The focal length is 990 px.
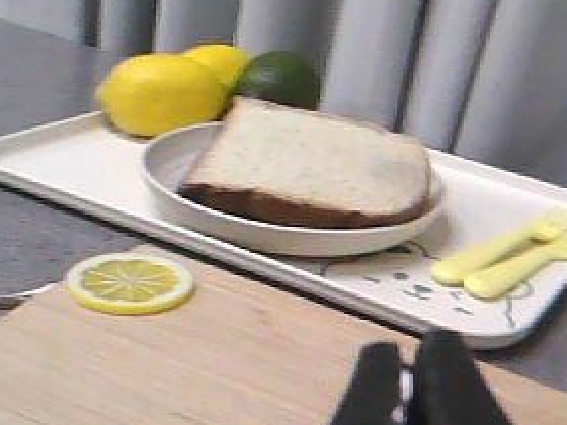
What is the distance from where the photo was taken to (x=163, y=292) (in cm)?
49.2

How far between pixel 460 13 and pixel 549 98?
0.104m

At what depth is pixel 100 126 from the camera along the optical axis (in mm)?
753

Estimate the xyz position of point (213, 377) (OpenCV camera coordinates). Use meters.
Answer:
(-0.029, 0.069, 0.433)

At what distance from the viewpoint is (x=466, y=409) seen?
3.66 inches

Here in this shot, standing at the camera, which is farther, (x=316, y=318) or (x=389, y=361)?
(x=316, y=318)

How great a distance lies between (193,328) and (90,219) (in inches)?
6.63

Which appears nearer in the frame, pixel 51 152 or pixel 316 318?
pixel 316 318

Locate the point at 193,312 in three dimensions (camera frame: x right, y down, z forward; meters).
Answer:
(-0.042, 0.047, 0.484)

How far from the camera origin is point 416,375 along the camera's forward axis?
4.02 inches

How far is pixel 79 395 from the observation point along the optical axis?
41.2cm

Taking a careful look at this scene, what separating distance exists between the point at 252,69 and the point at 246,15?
0.508ft

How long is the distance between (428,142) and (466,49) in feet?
0.286

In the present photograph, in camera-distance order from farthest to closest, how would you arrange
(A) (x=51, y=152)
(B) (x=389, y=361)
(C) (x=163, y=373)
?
(A) (x=51, y=152) → (C) (x=163, y=373) → (B) (x=389, y=361)

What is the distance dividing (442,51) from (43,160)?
32.8 centimetres

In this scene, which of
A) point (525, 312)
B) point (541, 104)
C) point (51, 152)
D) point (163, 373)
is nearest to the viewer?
point (163, 373)

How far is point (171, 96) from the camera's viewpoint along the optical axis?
0.725m

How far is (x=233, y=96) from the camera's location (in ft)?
2.497

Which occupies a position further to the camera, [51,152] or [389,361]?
[51,152]

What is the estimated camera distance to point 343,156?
0.611 meters

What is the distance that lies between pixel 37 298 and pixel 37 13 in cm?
62.1

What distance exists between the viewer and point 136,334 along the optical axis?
46.0 centimetres

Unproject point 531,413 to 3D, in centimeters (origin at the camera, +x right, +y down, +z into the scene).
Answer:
(10.7, 8.7, 43.1)
